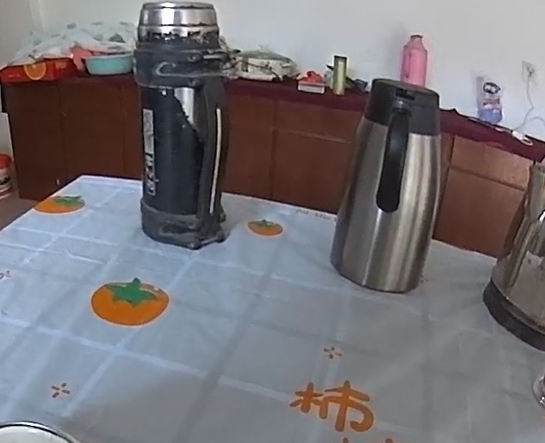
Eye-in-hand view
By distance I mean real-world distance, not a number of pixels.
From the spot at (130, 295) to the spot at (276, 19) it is 233.8 centimeters.
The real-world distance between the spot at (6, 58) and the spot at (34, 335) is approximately 313.8 centimeters.
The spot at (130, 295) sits 56.1 centimeters from the camera.
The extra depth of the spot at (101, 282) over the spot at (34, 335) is 10.7 centimeters.
